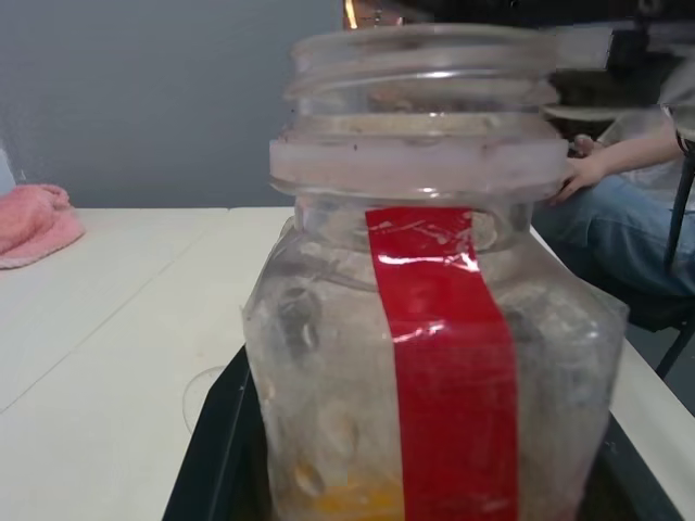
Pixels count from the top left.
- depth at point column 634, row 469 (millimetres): 64
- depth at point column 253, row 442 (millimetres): 63
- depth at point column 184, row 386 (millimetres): 273
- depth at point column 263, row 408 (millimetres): 64
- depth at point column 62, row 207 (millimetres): 570
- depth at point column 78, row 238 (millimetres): 523
